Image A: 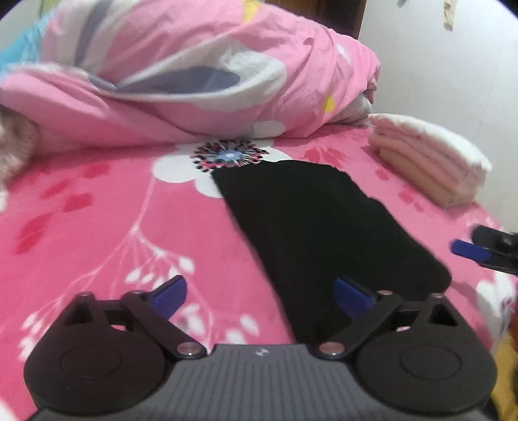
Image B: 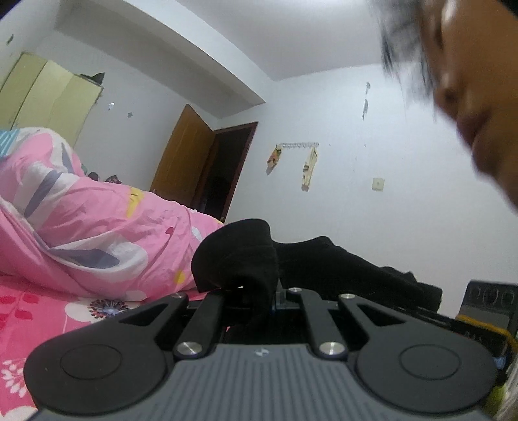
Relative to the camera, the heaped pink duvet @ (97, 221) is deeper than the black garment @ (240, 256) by 42cm.
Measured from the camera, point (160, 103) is 256cm away.
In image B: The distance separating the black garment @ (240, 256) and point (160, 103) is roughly 312cm.
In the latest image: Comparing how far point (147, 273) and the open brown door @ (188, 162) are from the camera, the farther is the open brown door @ (188, 162).
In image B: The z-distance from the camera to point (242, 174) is 254cm.
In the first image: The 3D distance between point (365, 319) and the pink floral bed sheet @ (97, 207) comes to 31cm.
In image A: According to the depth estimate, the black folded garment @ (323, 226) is 28cm from the camera.
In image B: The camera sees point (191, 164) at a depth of 289cm.
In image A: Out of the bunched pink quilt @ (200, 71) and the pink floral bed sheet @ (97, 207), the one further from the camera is the bunched pink quilt.
